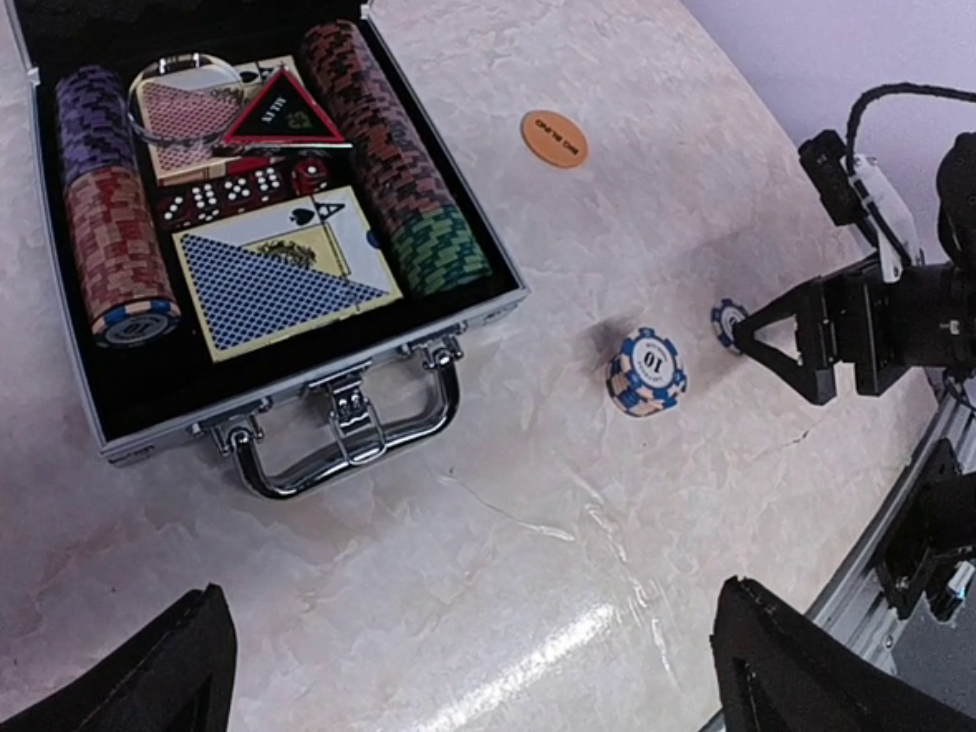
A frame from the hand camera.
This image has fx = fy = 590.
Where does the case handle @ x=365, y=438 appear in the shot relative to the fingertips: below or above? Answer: above
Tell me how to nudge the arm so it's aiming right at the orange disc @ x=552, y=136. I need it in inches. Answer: right: 2.3 in, up: 1.6 in
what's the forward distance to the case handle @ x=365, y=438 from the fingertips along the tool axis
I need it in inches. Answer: 5.4 in
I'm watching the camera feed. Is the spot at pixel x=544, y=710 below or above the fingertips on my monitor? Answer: below
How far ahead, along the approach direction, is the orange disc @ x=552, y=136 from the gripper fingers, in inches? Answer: 13.1 in
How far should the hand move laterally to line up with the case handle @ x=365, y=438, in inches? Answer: left: 1.7 in
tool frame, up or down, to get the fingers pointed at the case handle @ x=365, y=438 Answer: down
